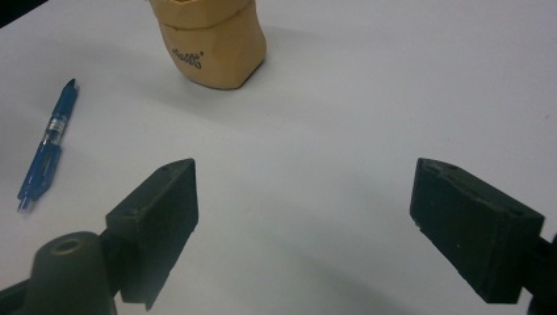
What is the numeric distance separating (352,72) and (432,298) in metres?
0.17

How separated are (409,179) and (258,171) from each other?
93mm

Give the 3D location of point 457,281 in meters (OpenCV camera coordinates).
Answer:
(0.084, 0.058, 0.132)

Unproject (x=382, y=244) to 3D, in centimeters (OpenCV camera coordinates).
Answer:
(5.5, 4.6, 14.8)

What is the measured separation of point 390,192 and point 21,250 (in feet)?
0.78

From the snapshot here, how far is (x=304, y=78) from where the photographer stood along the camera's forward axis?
0.767ft

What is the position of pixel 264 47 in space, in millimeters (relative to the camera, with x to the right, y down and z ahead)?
(-11, -93, 245)

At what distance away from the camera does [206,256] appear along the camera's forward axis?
16.1 cm

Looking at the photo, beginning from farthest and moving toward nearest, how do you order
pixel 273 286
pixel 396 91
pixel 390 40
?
1. pixel 390 40
2. pixel 396 91
3. pixel 273 286

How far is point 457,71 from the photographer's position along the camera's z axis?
20.9 centimetres

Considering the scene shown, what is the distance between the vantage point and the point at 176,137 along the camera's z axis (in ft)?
0.72

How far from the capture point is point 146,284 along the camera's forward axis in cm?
6.6

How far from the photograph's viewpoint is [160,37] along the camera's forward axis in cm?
31.9

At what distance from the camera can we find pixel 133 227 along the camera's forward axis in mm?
62

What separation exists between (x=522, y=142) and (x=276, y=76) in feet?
0.57

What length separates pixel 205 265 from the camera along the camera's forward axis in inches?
6.23

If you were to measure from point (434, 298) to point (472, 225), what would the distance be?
3.20 inches

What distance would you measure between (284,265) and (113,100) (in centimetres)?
22.2

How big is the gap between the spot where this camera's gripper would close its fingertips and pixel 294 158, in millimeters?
77

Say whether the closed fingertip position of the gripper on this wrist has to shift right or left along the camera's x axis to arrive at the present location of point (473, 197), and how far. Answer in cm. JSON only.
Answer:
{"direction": "right", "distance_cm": 3.9}

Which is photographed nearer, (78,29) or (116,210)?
(116,210)

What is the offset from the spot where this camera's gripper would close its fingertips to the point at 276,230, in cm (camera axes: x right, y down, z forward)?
(-1.0, 3.5, 5.1)

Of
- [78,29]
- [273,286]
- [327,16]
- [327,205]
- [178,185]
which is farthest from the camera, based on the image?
[78,29]

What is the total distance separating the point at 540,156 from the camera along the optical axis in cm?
16.0

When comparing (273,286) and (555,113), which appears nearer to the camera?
(273,286)

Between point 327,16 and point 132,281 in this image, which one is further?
point 327,16

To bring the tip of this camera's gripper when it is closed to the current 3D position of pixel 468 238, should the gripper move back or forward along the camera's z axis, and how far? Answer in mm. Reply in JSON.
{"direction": "back", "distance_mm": 41}
